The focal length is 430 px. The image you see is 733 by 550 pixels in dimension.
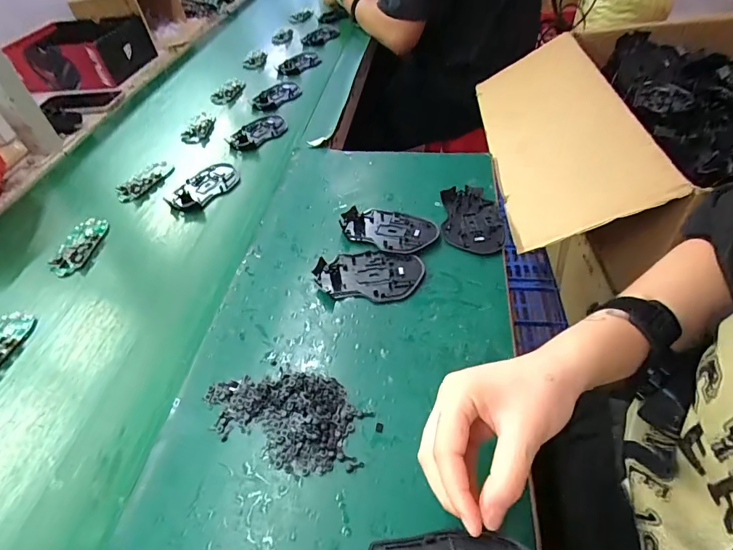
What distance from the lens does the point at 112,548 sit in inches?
11.96

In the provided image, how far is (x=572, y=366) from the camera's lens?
0.291 meters

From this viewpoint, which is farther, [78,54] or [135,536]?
[78,54]

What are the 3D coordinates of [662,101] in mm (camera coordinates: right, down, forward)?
(450, -263, 649)

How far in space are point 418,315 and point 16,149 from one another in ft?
2.552

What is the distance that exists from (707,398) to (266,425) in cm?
31.0

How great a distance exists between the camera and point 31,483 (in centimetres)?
34.3

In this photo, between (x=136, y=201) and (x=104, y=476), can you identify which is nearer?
(x=104, y=476)

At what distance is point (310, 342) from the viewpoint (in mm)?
415

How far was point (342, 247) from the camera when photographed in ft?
1.645

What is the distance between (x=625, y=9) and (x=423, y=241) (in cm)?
214.3

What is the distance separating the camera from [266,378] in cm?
38.7

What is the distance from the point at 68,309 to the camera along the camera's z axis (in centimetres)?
47.3

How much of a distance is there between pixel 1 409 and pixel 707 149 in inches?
35.05

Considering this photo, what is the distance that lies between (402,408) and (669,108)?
23.82 inches

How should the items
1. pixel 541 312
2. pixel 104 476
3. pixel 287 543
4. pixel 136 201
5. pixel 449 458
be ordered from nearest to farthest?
pixel 449 458
pixel 287 543
pixel 104 476
pixel 136 201
pixel 541 312

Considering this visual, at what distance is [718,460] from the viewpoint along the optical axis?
0.252 m

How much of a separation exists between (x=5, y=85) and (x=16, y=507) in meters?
0.603

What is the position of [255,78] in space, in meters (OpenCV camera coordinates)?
(-0.243, -0.430, 0.936)

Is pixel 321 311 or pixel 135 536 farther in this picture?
pixel 321 311

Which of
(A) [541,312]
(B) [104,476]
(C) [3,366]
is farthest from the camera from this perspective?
(A) [541,312]

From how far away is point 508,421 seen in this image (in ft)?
0.869

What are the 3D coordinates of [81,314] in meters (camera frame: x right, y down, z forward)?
(-0.311, 0.043, 0.467)
